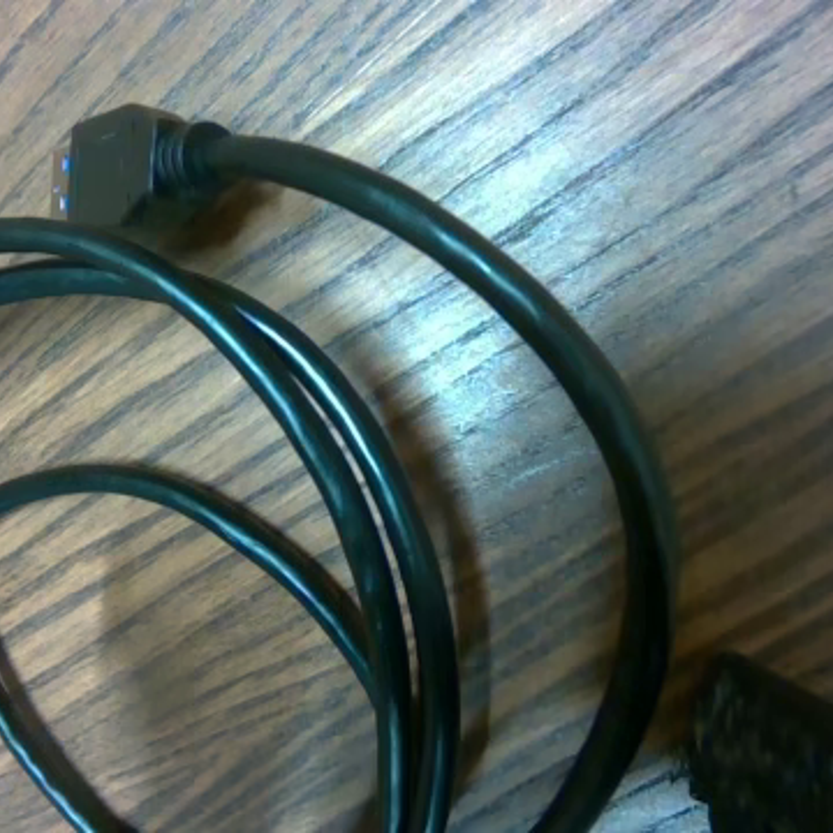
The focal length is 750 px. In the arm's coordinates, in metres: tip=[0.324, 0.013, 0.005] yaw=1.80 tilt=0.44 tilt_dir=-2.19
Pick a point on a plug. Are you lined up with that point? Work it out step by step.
Plug: pixel (135, 183)
Going straight down, the gripper lands at: (351, 664)
Error right in the picture ≈ -0.032 m
Error up in the picture ≈ 0.066 m
Picture right, in the arm's axes = (cos(yaw), sin(yaw)) = (cos(1.80), sin(1.80)) = (-0.227, 0.974)
Picture up, in the arm's axes = (-sin(yaw), cos(yaw)) = (-0.974, -0.227)
Move = error right × picture right + error up × picture up = -0.032 × (-0.227, 0.974) + 0.066 × (-0.974, -0.227) = (-0.057, -0.046) m
Target = tip + move = (0.324, 0.013) + (-0.057, -0.046) = (0.267, -0.033) m
Distance to move = √((-0.057)² + (-0.046)²) = 0.073 m
Lined up (within 0.02 m)? 0.073 ≥ 0.02, so no
